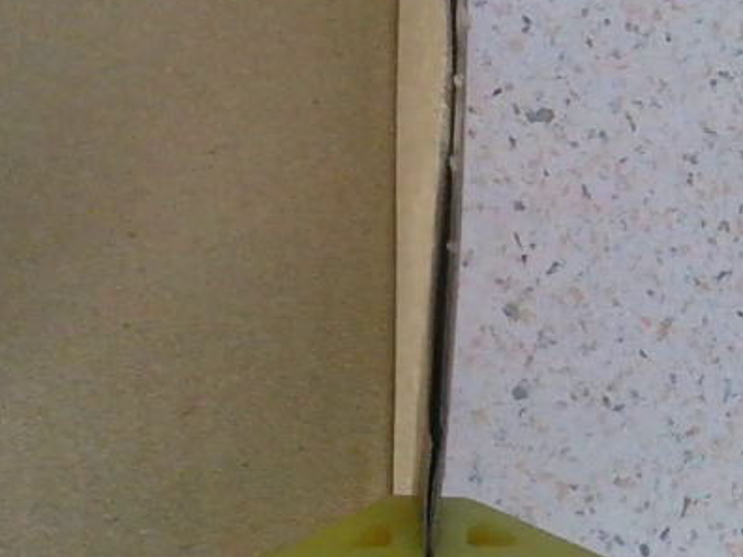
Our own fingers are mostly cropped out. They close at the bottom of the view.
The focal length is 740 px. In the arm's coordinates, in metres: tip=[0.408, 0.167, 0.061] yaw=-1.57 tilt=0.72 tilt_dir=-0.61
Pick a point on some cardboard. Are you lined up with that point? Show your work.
Cardboard: pixel (113, 370)
Where the gripper would land, going straight down: (312, 480)
Offset right in the image ≈ -0.035 m
Offset up in the image ≈ 0.021 m
Image right, in the arm's axes = (cos(yaw), sin(yaw)) = (cos(-1.57), sin(-1.57)) = (0.001, -1.000)
Image up, in the arm's axes = (-sin(yaw), cos(yaw)) = (1.000, 0.001)
Move = offset right × image right + offset up × image up = -0.035 × (0.001, -1.000) + 0.021 × (1.000, 0.001) = (0.021, 0.035) m
Goal = tip + move = (0.408, 0.167) + (0.021, 0.035) = (0.429, 0.202) m
Length of the move = √(0.021² + 0.035²) = 0.041 m
Lined up (within 0.02 m)? 0.041 ≥ 0.02, so no
